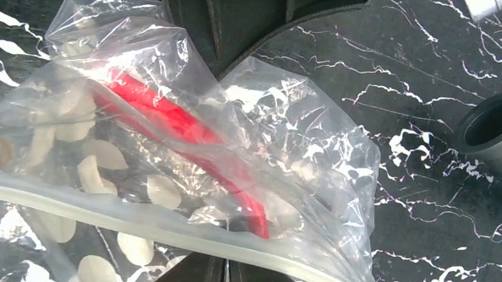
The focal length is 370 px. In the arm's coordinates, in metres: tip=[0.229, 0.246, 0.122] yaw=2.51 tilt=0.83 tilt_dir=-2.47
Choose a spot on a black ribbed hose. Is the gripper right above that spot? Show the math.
Black ribbed hose: pixel (500, 137)
Spot straight below the gripper: (198, 205)
Error right in the picture ~ 0.204 m
Error up in the picture ~ 0.039 m
Picture right, in the arm's axes = (cos(yaw), sin(yaw)) = (cos(2.51), sin(2.51)) = (-0.807, 0.590)
Picture up, in the arm's axes = (-sin(yaw), cos(yaw)) = (-0.590, -0.807)
Move = error right * picture right + error up * picture up = 0.204 * (-0.807, 0.590) + 0.039 * (-0.590, -0.807) = (-0.188, 0.089) m
New position = tip + move = (0.229, 0.246) + (-0.188, 0.089) = (0.041, 0.335) m
Length of the move = sqrt((-0.188)**2 + 0.089**2) = 0.208 m
Lined up (within 0.02 m)? 0.208 >= 0.02, so no
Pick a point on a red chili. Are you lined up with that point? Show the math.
Red chili: pixel (179, 125)
Spot straight below the gripper: (198, 205)
Error right in the picture ~ -0.006 m
Error up in the picture ~ 0.046 m
Picture right, in the arm's axes = (cos(yaw), sin(yaw)) = (cos(2.51), sin(2.51)) = (-0.807, 0.590)
Picture up, in the arm's axes = (-sin(yaw), cos(yaw)) = (-0.590, -0.807)
Move = error right * picture right + error up * picture up = -0.006 * (-0.807, 0.590) + 0.046 * (-0.590, -0.807) = (-0.022, -0.041) m
New position = tip + move = (0.229, 0.246) + (-0.022, -0.041) = (0.207, 0.205) m
Length of the move = sqrt((-0.022)**2 + (-0.041)**2) = 0.047 m
Lined up (within 0.02 m)? 0.047 >= 0.02, so no
